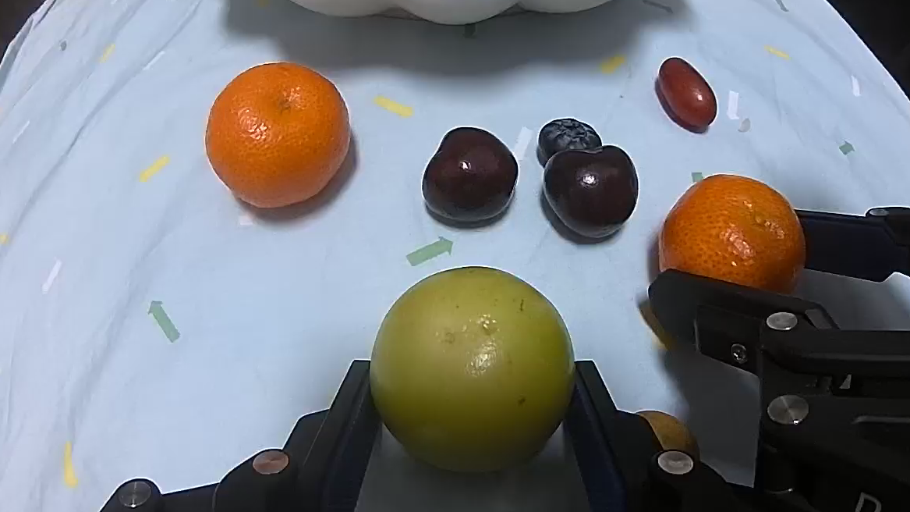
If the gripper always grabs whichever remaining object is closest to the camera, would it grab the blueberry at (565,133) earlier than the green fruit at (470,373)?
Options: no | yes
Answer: no
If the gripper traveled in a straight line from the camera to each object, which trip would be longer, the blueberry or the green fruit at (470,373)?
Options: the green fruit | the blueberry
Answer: the blueberry
